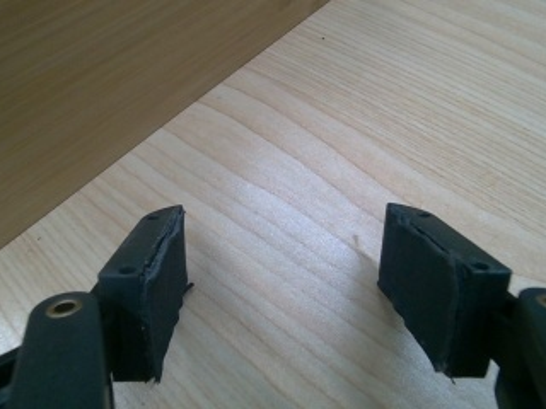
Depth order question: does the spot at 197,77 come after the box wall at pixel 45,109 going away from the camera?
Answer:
Yes
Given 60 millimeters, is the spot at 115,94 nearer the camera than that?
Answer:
No
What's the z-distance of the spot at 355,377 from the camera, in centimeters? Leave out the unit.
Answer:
9
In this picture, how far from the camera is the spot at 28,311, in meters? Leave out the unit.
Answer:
0.10
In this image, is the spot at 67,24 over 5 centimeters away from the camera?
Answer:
Yes
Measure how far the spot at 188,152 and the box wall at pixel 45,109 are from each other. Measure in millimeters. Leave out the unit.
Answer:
47
